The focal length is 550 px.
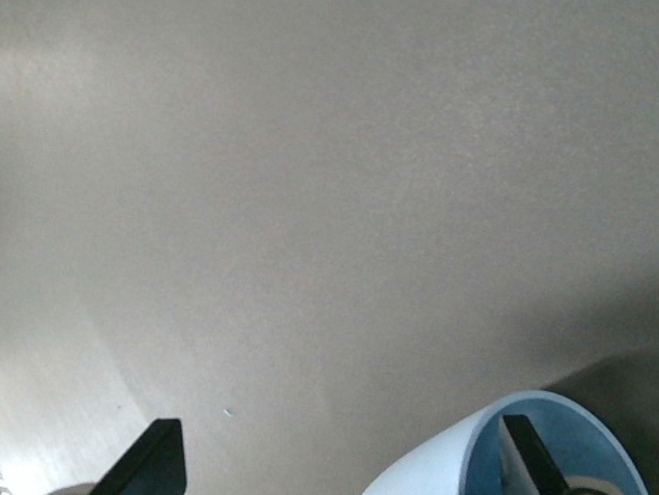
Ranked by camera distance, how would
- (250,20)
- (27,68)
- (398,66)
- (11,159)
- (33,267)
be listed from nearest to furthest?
(398,66) → (250,20) → (27,68) → (11,159) → (33,267)

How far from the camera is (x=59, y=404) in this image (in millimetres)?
635

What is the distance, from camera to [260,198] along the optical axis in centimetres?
27.7

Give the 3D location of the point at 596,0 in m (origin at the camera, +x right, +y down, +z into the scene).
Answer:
(0.075, -0.070, 0.146)

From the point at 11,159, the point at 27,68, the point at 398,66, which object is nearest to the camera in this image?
the point at 398,66

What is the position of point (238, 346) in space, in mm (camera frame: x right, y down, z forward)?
(-54, 60, 335)

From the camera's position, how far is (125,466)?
130mm

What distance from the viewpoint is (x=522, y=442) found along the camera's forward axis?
12.9 cm

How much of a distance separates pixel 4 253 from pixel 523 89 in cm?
59.7

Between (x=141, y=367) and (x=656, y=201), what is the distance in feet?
1.305

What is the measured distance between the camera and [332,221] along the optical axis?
246mm

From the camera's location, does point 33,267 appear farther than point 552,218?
Yes

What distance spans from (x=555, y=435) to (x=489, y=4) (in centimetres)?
14.3

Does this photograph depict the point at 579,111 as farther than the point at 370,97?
No

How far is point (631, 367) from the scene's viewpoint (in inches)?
6.62

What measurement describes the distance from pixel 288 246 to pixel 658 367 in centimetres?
17.0

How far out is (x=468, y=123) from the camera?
0.607ft

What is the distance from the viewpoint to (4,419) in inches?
33.77

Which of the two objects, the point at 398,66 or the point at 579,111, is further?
the point at 398,66

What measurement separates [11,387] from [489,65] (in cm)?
79.9

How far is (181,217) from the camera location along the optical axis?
336 millimetres

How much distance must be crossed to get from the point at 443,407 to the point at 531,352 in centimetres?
5.6

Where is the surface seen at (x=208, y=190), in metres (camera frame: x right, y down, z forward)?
(-0.066, -0.031, 0.307)
